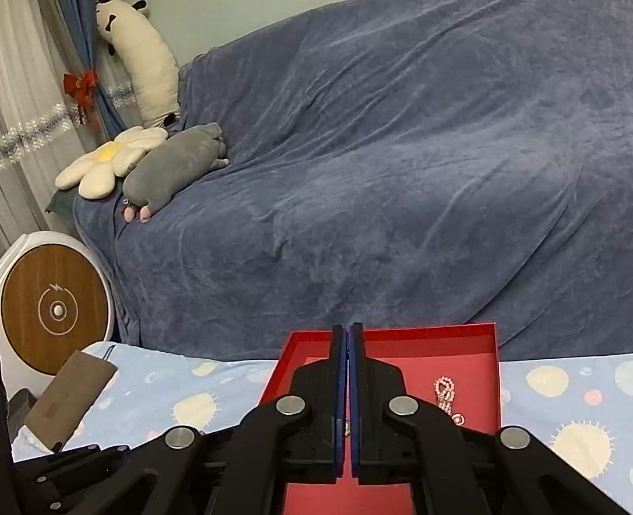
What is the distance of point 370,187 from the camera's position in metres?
0.798

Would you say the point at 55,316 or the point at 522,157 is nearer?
the point at 522,157

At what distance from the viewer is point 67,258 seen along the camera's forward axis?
1.034 metres

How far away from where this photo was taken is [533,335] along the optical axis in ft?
2.234

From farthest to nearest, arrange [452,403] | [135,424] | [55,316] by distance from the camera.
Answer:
[55,316]
[135,424]
[452,403]

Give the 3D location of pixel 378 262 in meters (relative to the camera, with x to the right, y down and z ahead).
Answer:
(0.137, 0.011, 0.786)

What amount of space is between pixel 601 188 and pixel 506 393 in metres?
0.534

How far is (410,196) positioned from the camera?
73.6 cm

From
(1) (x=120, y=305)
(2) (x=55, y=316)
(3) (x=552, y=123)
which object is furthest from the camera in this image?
(1) (x=120, y=305)

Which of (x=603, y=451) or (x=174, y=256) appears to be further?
(x=174, y=256)

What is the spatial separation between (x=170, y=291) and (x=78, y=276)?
0.375m

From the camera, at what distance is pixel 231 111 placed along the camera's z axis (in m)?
1.366

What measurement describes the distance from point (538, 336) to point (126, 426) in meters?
0.811

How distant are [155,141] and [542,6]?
149.6 centimetres

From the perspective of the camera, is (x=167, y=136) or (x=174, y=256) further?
(x=167, y=136)

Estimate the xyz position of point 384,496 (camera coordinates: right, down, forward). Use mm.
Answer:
(57, 220, 274)

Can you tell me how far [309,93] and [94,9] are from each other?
139.6 cm

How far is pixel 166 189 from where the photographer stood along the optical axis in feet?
3.735

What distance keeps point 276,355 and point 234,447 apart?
38.39 inches

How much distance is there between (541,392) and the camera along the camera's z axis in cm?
29.6

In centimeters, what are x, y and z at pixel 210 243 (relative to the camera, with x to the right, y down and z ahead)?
(-29.2, -3.7, 95.8)

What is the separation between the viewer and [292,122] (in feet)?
3.814

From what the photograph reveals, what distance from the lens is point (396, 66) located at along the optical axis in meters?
0.970
